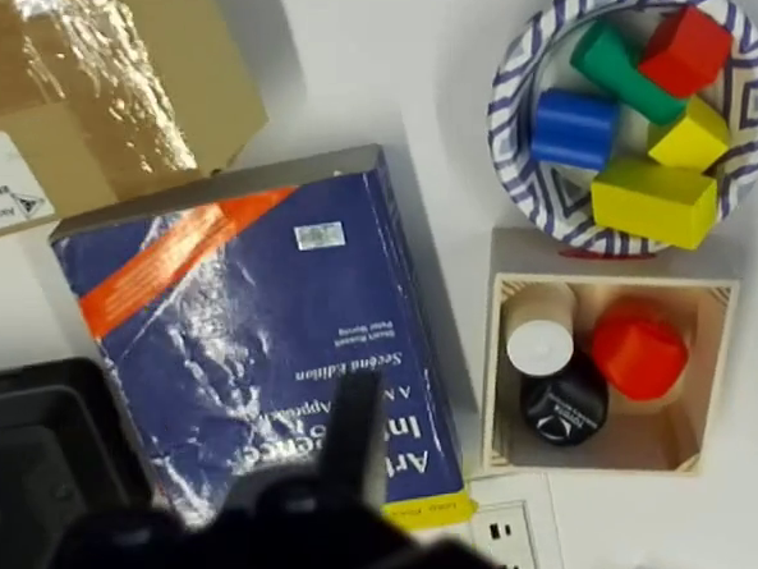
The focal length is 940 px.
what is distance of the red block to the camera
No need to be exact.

Approximately 46 cm

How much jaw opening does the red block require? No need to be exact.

Approximately 4 cm

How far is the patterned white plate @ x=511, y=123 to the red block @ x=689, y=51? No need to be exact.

Approximately 10 cm

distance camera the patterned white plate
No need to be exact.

Approximately 50 cm

